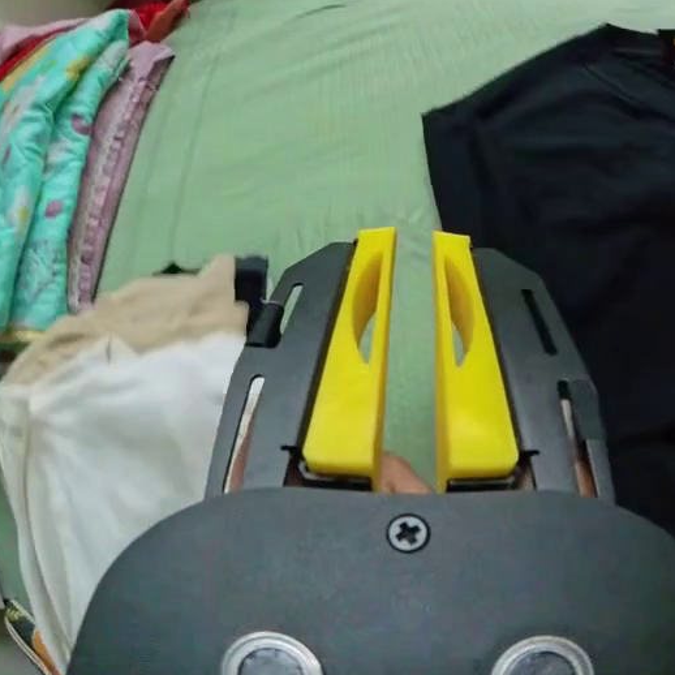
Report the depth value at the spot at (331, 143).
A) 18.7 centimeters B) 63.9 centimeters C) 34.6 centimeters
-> C
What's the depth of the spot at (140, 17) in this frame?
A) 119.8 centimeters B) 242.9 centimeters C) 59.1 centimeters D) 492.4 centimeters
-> C
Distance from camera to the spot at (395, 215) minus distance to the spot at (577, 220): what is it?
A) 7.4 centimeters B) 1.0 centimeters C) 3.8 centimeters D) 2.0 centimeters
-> A
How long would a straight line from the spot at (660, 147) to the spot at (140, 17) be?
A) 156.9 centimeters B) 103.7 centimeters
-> B
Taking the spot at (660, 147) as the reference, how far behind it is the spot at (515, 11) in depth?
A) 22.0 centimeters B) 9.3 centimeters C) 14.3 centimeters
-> B
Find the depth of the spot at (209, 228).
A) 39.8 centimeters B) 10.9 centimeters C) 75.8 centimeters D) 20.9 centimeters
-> A
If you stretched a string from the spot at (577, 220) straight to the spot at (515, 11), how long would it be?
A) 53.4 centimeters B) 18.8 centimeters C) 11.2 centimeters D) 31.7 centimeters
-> D
